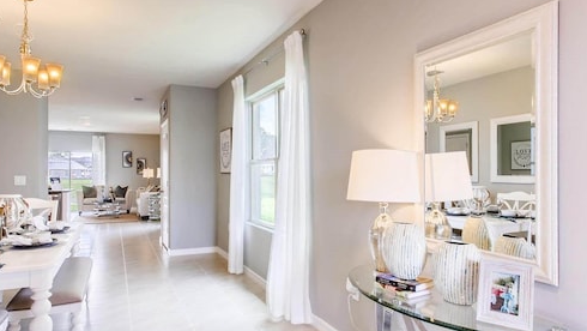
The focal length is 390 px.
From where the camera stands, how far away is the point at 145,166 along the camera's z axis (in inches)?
538

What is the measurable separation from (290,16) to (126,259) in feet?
13.9

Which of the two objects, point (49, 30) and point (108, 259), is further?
point (108, 259)

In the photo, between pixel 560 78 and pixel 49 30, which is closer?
pixel 560 78

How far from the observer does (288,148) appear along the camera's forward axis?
3.37 meters

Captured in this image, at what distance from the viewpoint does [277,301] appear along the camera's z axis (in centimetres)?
333

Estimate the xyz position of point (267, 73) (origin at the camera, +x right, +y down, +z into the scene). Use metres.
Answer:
(-0.28, -0.99, 4.29)

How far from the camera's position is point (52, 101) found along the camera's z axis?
7353mm

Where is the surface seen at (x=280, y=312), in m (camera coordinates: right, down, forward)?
(-0.11, 1.26, 3.34)

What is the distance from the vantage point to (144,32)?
12.5ft

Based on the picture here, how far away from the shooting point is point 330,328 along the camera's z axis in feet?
9.65

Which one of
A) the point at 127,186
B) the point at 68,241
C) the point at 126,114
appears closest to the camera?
the point at 68,241

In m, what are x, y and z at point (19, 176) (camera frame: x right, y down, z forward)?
(-3.49, 0.15, 5.10)

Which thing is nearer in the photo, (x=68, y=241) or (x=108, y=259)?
(x=68, y=241)

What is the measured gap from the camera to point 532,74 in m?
1.49

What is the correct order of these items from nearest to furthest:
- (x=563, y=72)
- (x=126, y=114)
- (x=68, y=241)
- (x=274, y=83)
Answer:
(x=563, y=72)
(x=68, y=241)
(x=274, y=83)
(x=126, y=114)

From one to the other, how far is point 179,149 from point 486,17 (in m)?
5.14

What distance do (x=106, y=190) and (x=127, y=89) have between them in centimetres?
776

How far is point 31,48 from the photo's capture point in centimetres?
424

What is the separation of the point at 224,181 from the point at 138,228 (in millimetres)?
4194

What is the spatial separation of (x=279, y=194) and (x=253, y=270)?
1.66 meters

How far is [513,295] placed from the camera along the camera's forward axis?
131cm

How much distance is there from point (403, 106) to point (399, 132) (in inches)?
5.9
